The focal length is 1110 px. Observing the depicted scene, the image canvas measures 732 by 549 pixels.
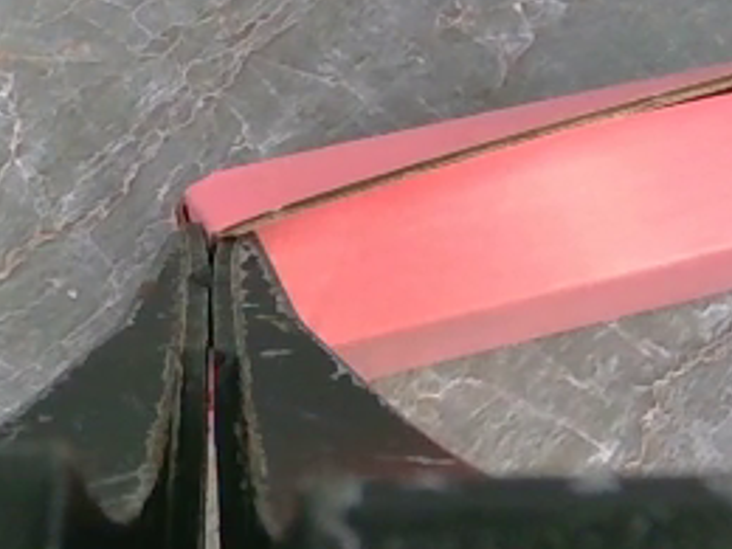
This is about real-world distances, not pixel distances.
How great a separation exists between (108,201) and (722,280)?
0.123m

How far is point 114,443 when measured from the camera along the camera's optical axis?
83mm

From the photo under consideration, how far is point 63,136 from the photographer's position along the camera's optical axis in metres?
0.236

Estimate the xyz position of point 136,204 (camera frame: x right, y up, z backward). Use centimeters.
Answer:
(-5.0, 1.5, -23.5)

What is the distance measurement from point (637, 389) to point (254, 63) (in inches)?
4.31

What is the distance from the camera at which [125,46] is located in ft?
0.804

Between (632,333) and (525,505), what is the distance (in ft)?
0.728

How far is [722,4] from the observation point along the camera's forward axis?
281 millimetres

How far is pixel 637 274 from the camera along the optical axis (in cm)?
17.0

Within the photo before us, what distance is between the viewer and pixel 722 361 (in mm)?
253

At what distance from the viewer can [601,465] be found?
24.1 cm

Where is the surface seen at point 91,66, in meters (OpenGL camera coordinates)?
(-0.062, 0.047, -0.242)

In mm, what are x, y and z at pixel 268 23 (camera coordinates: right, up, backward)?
(-23, 59, -254)

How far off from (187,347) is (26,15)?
16.3 cm

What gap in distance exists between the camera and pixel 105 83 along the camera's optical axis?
0.793 feet

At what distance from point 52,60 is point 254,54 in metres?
0.046

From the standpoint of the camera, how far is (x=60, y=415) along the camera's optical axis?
0.089 meters

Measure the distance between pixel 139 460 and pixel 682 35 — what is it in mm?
229
